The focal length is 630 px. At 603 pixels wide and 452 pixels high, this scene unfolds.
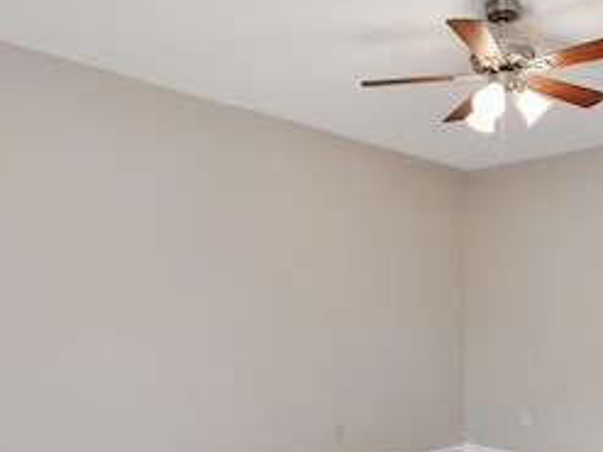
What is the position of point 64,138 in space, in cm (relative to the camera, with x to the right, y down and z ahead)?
(-112, -40, 331)

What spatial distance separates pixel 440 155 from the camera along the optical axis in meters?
4.80

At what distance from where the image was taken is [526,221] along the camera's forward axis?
476 centimetres

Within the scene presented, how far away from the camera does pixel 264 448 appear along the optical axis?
383 cm

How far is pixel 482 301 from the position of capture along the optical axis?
198 inches

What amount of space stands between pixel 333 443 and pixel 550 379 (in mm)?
1708

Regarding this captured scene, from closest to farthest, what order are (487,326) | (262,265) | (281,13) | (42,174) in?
(281,13) < (42,174) < (262,265) < (487,326)

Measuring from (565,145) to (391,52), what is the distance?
200 cm

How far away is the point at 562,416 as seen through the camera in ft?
14.3

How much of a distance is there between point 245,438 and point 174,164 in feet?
5.39

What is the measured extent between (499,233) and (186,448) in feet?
9.51

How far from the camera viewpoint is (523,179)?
4826mm

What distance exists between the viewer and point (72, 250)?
3.26 m

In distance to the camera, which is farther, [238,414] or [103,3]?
[238,414]

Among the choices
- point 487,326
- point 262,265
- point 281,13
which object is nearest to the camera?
point 281,13

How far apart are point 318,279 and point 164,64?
5.37ft

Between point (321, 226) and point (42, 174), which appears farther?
point (321, 226)

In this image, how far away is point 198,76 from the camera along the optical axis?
3485 mm

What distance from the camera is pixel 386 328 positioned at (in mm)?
4568

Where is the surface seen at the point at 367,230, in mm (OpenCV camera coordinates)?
(492, 54, 4517)

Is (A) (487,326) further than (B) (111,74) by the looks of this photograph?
Yes

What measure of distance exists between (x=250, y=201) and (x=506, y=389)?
8.31ft

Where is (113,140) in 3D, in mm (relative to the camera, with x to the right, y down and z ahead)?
(-935, -411, 3456)
